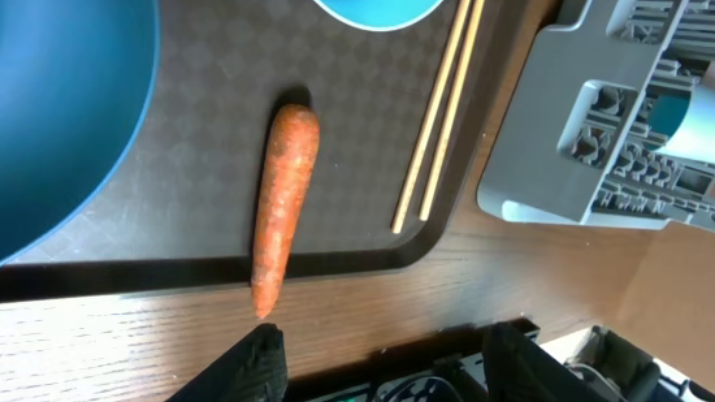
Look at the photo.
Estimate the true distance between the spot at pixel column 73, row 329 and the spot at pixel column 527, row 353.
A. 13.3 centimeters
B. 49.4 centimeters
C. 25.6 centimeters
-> C
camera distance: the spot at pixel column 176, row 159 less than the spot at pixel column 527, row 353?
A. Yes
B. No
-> B
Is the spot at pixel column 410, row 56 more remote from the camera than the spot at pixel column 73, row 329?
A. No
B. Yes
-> B
